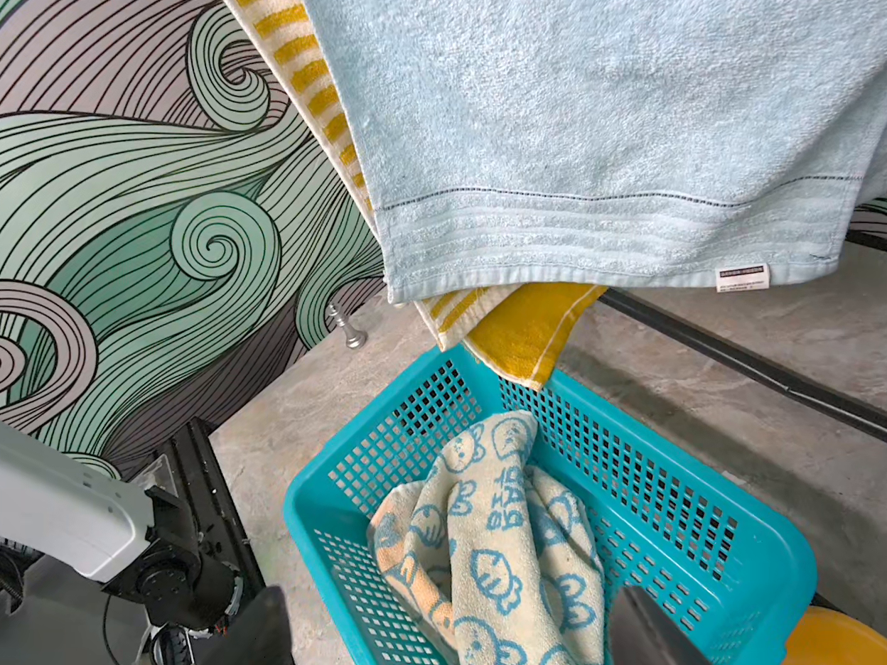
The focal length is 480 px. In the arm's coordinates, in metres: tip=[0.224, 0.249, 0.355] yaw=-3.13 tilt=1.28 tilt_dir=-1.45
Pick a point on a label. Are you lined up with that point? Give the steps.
Label: at (744, 277)
Where the gripper would land if it went straight down: below the picture
Error right in the picture ≈ 0.155 m
Error up in the picture ≈ 0.221 m
Picture right, in the arm's axes = (cos(yaw), sin(yaw)) = (cos(-3.13), sin(-3.13)) = (-1.000, -0.012)
Picture up, in the arm's axes = (-sin(yaw), cos(yaw)) = (0.012, -1.000)
Move = error right * picture right + error up * picture up = 0.155 * (-1.000, -0.012) + 0.221 * (0.012, -1.000) = (-0.152, -0.223) m
New position = tip + move = (0.224, 0.249) + (-0.152, -0.223) = (0.072, 0.026) m
Length of the move = sqrt((-0.152)^2 + (-0.223)^2) = 0.270 m
Lined up (within 0.02 m)? 0.270 >= 0.02, so no
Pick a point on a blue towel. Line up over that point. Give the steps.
Blue towel: at (598, 106)
Where the gripper would land if it went straight down: below the picture
Error right in the picture ≈ 0.080 m
Error up in the picture ≈ 0.242 m
Picture right, in the arm's axes = (cos(yaw), sin(yaw)) = (cos(-3.13), sin(-3.13)) = (-1.000, -0.012)
Picture up, in the arm's axes = (-sin(yaw), cos(yaw)) = (0.012, -1.000)
Move = error right * picture right + error up * picture up = 0.080 * (-1.000, -0.012) + 0.242 * (0.012, -1.000) = (-0.077, -0.243) m
New position = tip + move = (0.224, 0.249) + (-0.077, -0.243) = (0.147, 0.006) m
Length of the move = sqrt((-0.077)^2 + (-0.243)^2) = 0.255 m
Lined up before the move (within 0.02 m)? 0.255 >= 0.02, so no
